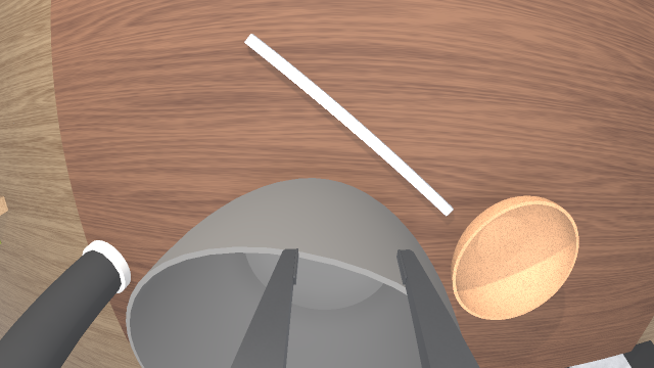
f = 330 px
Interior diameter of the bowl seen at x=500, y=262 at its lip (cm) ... 14.7 cm
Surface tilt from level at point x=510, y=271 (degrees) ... 33 deg
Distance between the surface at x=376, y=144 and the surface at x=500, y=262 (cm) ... 21.7 cm
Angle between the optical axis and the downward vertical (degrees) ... 22 deg
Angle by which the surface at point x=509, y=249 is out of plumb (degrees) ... 90 deg
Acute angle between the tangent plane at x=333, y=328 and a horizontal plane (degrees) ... 70 deg
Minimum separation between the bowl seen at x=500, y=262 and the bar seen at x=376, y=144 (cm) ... 2.5 cm
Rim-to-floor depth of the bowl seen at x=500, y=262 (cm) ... 5.5 cm
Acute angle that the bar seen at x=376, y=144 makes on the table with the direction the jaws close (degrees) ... 39 deg
